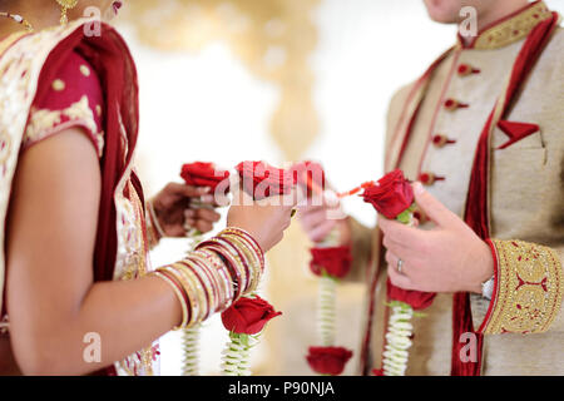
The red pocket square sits 104.7cm from the camera.
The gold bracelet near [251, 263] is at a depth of 81.1cm.
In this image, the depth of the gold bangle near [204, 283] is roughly 76.8cm.
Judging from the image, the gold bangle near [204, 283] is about 6.2cm long.
